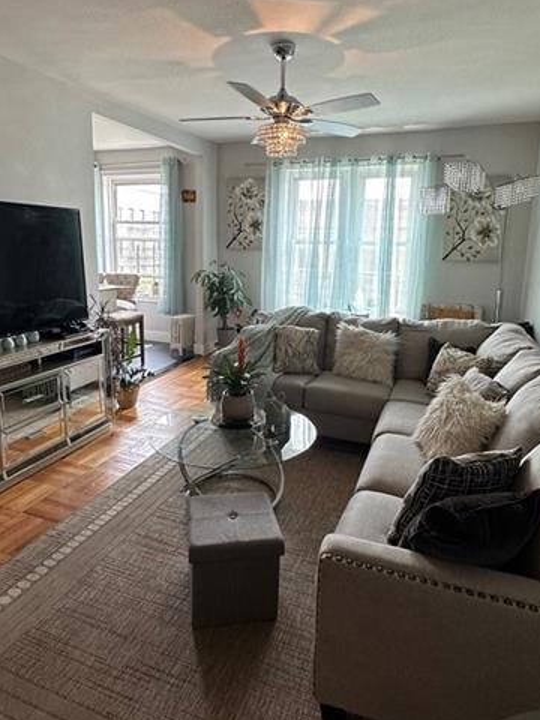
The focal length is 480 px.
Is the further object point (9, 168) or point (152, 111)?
point (152, 111)

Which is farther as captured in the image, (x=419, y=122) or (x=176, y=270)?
(x=176, y=270)

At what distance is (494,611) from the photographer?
49.2 inches

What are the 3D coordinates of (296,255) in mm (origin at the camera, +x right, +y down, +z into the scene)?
(301, -1235, 5490)

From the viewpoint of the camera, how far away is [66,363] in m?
3.15

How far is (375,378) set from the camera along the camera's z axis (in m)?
3.49

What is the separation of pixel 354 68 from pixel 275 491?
2734 mm

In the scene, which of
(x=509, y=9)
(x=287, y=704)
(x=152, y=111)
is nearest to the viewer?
(x=287, y=704)

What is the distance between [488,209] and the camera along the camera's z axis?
4737 millimetres

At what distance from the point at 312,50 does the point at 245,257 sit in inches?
127

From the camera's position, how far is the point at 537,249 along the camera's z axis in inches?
160

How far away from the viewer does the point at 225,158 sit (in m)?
5.68

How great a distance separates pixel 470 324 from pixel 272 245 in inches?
103

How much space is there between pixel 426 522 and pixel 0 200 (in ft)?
10.3

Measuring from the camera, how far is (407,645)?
135 centimetres

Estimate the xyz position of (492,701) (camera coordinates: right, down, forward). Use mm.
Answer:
(571, 869, 1299)

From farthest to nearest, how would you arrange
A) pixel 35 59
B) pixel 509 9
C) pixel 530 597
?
pixel 35 59 > pixel 509 9 > pixel 530 597

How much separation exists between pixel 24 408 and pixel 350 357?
222 cm

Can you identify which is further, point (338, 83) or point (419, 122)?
point (419, 122)

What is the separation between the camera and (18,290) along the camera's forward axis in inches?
115

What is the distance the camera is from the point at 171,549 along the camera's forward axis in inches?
91.5

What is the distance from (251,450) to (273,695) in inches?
42.2

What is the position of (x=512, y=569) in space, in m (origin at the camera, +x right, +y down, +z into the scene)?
(0.67, 0.57, 1.37)
